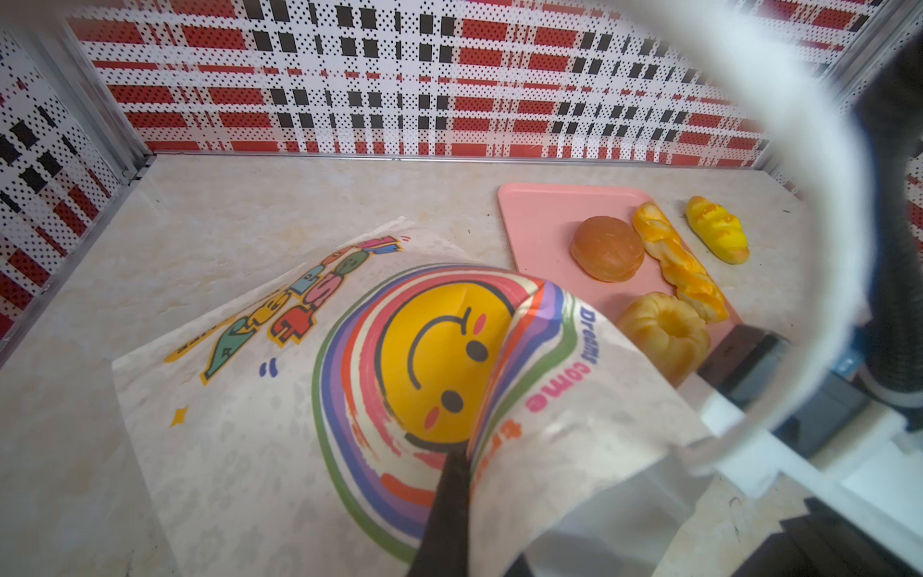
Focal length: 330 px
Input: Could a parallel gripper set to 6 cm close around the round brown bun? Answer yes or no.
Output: no
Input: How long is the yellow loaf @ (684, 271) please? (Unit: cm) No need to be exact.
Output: 18 cm
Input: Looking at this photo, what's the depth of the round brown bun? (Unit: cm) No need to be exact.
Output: 40 cm
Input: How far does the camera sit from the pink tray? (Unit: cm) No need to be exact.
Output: 50 cm
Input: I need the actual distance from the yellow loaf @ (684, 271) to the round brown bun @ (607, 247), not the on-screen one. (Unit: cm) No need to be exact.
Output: 11 cm
